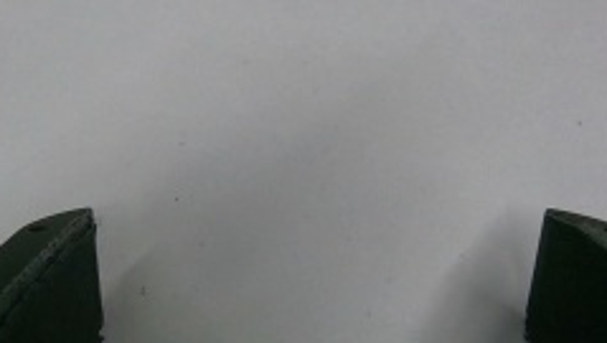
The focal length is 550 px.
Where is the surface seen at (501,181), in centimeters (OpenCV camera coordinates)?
(3.9, 0.2, 11.1)

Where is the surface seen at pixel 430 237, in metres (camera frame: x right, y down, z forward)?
(0.023, 0.012, 0.103)

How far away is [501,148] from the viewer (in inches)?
4.59

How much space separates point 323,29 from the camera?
0.452ft

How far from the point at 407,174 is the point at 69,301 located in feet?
0.219

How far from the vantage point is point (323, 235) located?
10.2 centimetres

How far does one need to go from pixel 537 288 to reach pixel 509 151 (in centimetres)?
3.4

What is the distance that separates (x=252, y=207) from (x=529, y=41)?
81 mm

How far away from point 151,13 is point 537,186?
0.098 metres

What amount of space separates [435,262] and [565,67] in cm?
6.3

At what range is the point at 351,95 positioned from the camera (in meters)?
0.125

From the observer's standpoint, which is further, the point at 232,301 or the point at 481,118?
the point at 481,118

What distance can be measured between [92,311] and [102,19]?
3.17 inches

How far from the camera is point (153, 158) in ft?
0.364

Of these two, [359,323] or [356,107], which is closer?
[359,323]

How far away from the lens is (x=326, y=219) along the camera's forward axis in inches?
4.09

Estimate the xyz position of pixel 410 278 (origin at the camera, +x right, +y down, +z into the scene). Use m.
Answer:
(0.019, 0.019, 0.099)

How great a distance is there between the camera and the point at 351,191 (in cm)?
10.8

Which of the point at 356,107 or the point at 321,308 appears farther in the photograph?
the point at 356,107

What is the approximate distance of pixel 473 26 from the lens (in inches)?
5.54

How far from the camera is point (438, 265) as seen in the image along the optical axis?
0.101 meters
